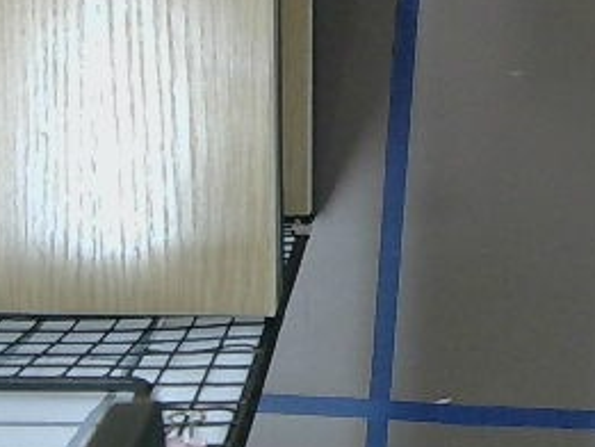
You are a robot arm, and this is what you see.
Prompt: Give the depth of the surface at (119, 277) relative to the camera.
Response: 406 mm

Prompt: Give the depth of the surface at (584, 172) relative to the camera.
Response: 470 mm

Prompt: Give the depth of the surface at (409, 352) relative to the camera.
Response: 491 mm

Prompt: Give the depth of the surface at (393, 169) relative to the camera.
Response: 475 mm

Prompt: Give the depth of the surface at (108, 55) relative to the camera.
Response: 385 mm

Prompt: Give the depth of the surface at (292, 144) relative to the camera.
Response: 435 mm

